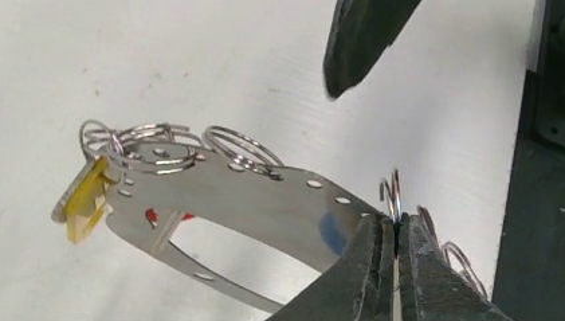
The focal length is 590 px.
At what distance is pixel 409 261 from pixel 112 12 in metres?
0.33

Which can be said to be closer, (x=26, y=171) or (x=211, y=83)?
(x=26, y=171)

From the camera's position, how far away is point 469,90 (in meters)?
0.41

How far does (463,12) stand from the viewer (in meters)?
0.43

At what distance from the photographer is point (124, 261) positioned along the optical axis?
1.070 feet

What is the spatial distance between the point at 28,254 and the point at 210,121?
0.383 ft

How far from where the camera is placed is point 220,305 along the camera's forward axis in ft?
1.05

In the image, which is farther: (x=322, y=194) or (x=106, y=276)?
(x=106, y=276)

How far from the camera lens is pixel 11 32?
371 mm

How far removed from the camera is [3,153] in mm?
342

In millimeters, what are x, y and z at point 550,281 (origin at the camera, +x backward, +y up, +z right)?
(-352, -79, 173)

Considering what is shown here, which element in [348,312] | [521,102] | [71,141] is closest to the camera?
[348,312]

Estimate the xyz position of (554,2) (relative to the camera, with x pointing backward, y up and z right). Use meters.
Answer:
(-0.446, 0.131, 0.223)

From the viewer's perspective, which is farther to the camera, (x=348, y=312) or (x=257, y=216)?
(x=257, y=216)

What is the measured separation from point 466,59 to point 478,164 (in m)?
0.09

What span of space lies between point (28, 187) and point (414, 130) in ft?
0.74

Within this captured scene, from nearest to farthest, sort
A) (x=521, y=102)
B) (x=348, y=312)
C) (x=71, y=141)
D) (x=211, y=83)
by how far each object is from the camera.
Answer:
(x=348, y=312), (x=71, y=141), (x=211, y=83), (x=521, y=102)

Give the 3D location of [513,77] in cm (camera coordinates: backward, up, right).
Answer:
(-41.7, 6.3, 17.4)

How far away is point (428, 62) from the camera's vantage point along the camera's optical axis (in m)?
0.41

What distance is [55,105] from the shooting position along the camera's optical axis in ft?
1.17

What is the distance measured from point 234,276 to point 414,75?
0.606 ft

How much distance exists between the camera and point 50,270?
1.048 ft

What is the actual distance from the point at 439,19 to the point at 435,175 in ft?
0.43
